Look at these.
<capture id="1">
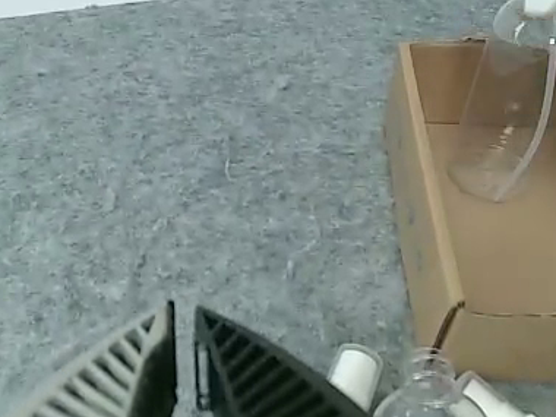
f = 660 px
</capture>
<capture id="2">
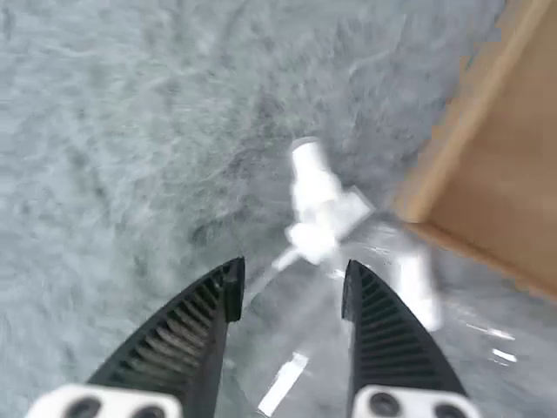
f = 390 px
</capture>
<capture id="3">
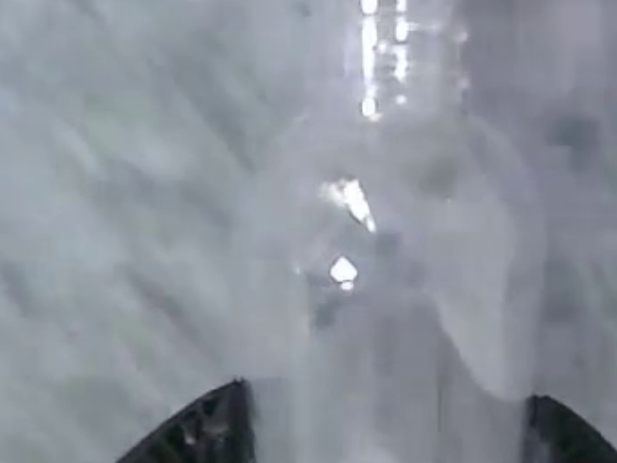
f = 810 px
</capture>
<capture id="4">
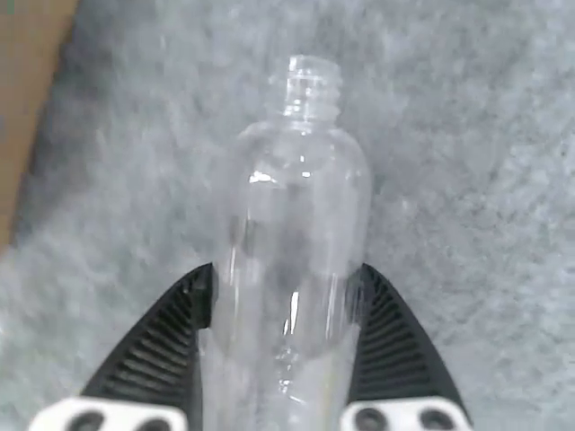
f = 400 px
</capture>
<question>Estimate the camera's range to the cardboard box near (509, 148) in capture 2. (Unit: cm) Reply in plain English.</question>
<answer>Along the camera's viewing axis, the cardboard box near (509, 148) in capture 2 is 20.9 centimeters out.</answer>
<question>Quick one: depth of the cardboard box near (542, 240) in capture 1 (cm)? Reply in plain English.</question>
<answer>The scene depth at the cardboard box near (542, 240) in capture 1 is 28.7 centimeters.</answer>
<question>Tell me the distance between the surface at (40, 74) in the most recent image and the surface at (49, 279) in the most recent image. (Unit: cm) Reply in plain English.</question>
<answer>Between the surface at (40, 74) in the most recent image and the surface at (49, 279) in the most recent image, the distance is 6.2 centimeters.</answer>
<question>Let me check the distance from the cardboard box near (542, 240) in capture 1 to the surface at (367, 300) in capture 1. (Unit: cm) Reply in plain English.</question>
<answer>The direct distance between the cardboard box near (542, 240) in capture 1 and the surface at (367, 300) in capture 1 works out to 8.5 centimeters.</answer>
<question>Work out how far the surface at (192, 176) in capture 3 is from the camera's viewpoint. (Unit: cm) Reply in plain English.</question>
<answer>The surface at (192, 176) in capture 3 lies at roughly 12.7 centimeters from the camera.</answer>
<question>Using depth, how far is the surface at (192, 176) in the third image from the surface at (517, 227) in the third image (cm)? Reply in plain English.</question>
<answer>The direct distance between the surface at (192, 176) in the third image and the surface at (517, 227) in the third image works out to 5.0 centimeters.</answer>
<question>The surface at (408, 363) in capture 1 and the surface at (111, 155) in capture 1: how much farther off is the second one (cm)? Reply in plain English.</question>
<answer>The range offset of the surface at (111, 155) in capture 1 beyond the surface at (408, 363) in capture 1 is 7.0 centimeters.</answer>
